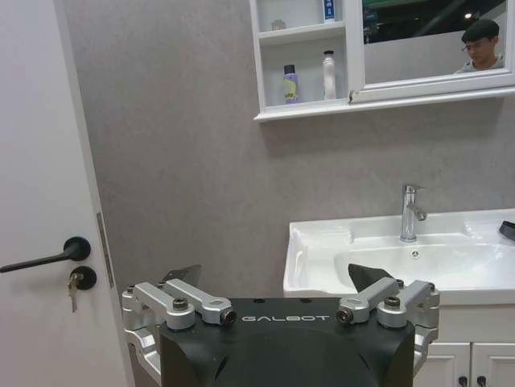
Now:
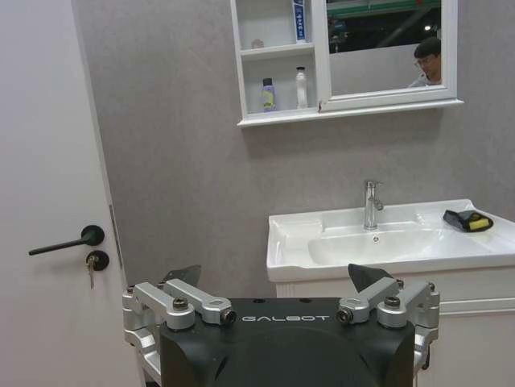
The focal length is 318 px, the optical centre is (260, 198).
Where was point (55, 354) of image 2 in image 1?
out of view
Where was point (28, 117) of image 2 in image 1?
out of view
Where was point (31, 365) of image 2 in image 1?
out of view
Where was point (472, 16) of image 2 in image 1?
out of view
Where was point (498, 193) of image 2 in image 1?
out of view
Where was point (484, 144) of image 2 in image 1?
out of view
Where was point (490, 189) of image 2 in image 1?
out of view
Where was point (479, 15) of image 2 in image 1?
out of view
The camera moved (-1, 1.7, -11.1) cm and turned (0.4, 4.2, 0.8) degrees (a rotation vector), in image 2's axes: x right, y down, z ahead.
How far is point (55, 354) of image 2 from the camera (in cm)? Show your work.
Match in image 1: out of view, so can't triangulate
Depth ≈ 10.5 cm
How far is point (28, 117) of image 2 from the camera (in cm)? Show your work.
Match in image 1: out of view, so can't triangulate
Depth ≈ 9.6 cm
